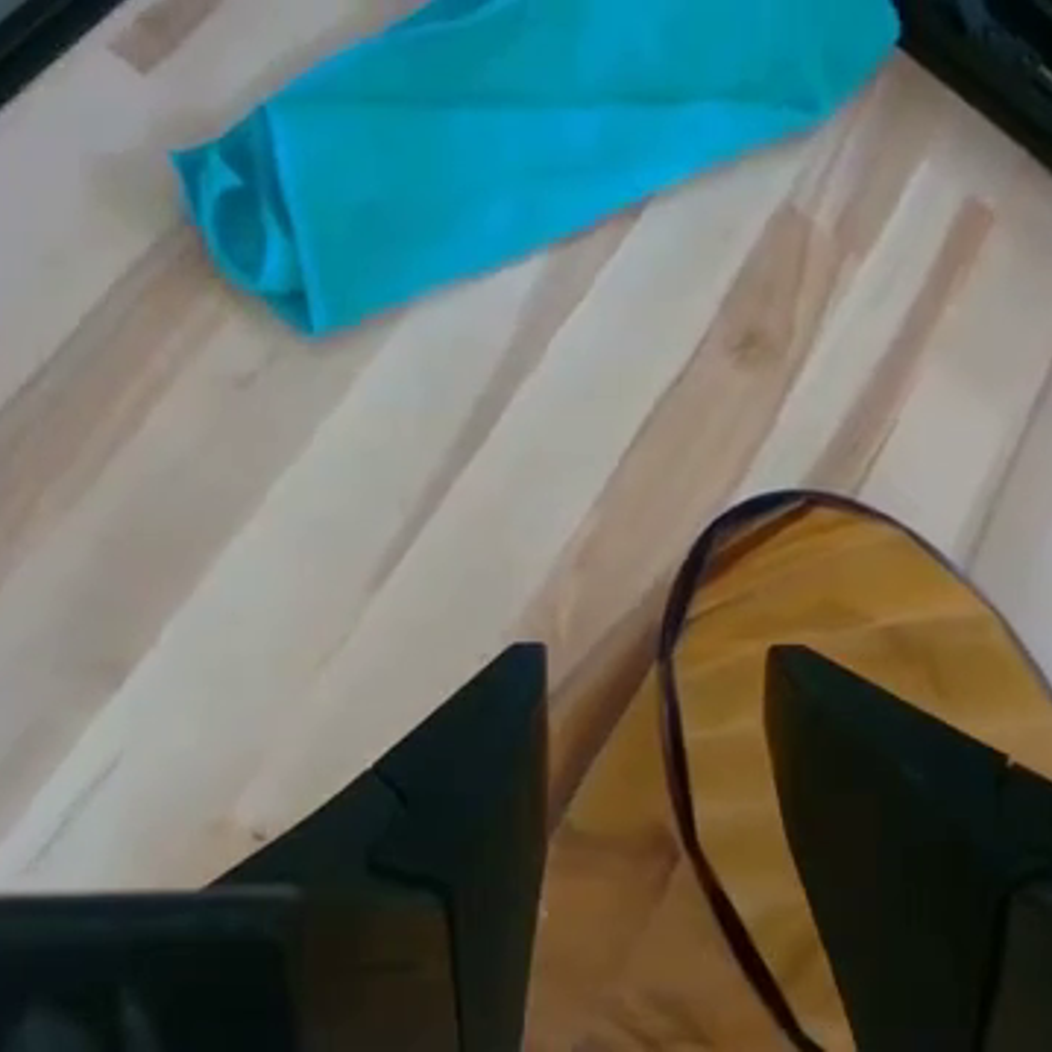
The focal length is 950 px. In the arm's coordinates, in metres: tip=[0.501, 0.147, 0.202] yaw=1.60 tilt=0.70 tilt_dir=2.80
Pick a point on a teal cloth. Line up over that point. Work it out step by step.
Teal cloth: pixel (520, 112)
Where the gripper would land: (433, 764)
Offset right in the image: about 0.017 m
Offset up in the image: about 0.230 m
Image right, in the arm's axes = (cos(yaw), sin(yaw)) = (cos(1.60), sin(1.60)) = (-0.029, 1.000)
Image up, in the arm's axes = (-sin(yaw), cos(yaw)) = (-1.000, -0.029)
Move = offset right * image right + offset up * image up = 0.017 * (-0.029, 1.000) + 0.230 * (-1.000, -0.029) = (-0.230, 0.010) m
New position = tip + move = (0.501, 0.147) + (-0.230, 0.010) = (0.271, 0.157) m
Distance to move = sqrt((-0.230)^2 + 0.010^2) = 0.230 m
Already lined up (within 0.02 m)? 0.230 >= 0.02, so no
